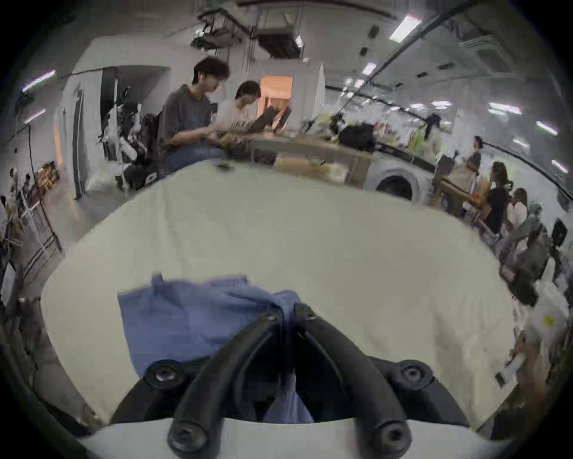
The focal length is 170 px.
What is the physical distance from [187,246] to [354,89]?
8.494 m

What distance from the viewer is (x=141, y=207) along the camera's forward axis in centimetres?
43.2

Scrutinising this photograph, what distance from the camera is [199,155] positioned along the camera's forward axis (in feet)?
3.107

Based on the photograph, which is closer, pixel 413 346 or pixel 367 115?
pixel 413 346

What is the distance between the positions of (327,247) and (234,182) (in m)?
0.468

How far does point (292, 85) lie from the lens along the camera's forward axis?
4.284m

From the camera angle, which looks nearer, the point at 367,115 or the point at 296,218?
the point at 296,218

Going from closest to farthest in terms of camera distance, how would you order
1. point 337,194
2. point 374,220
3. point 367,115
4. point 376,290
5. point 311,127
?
point 376,290 → point 374,220 → point 337,194 → point 311,127 → point 367,115

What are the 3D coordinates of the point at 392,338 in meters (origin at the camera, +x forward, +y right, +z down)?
(0.234, 0.196, 0.200)

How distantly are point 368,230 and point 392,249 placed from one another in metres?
0.102

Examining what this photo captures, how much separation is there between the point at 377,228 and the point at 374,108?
8186 mm

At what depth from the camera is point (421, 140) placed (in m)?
0.883

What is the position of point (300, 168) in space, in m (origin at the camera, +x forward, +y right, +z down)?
(1.450, 0.119, -0.550)

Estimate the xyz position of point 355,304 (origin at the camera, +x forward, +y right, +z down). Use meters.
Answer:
(0.292, 0.134, 0.144)

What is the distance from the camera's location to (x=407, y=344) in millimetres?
220

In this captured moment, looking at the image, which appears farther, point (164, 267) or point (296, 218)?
point (296, 218)

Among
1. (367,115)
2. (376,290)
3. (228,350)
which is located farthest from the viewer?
(367,115)

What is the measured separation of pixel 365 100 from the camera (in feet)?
18.059

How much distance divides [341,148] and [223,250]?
0.914 m

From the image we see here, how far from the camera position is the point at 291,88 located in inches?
172.89

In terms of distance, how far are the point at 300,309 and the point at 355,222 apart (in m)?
0.505

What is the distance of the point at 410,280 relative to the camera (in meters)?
0.351

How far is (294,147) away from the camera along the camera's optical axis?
102.8cm
